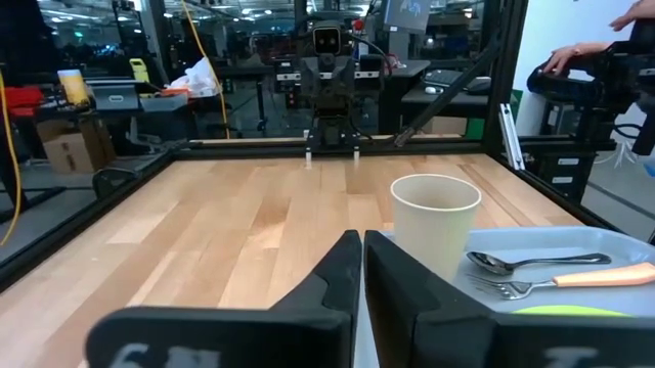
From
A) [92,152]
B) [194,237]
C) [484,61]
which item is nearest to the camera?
[194,237]

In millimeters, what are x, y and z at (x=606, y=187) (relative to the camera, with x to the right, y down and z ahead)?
(2277, 5, 2704)

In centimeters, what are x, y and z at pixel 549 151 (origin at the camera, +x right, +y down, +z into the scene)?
(50.7, -8.2, 76.1)

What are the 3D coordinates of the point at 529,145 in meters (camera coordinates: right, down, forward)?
(0.464, -0.096, 0.767)

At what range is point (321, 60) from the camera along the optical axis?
1.806 feet

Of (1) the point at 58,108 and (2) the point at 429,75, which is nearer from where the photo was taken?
(2) the point at 429,75

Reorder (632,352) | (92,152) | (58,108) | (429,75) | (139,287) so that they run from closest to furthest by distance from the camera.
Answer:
(632,352), (139,287), (429,75), (58,108), (92,152)

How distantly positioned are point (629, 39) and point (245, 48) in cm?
307.3

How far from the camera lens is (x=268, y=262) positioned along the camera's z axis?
0.393 m

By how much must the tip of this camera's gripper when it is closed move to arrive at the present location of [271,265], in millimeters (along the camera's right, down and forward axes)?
(-79, 73, 279)

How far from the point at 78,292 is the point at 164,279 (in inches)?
3.32

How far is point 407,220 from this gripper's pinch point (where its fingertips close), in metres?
0.196

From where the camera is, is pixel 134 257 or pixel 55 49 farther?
pixel 55 49

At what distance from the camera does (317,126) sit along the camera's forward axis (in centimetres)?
74.4

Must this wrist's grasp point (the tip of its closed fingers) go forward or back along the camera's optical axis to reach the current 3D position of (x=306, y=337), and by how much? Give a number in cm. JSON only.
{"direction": "back", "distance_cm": 7.4}

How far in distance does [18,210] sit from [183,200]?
222.7cm

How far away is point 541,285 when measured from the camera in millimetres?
343

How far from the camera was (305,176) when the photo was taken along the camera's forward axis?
2.127 feet

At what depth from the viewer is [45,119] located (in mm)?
1705

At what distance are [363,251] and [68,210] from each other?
108.17 inches

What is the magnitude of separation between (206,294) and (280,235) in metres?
0.133

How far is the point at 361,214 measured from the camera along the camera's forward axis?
0.504 metres

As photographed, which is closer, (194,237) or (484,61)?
(194,237)

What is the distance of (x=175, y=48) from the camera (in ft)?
10.160

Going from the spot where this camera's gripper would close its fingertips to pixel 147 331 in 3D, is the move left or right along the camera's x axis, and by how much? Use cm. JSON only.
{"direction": "left", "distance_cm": 3.0}

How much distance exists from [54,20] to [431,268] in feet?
12.849

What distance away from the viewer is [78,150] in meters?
2.772
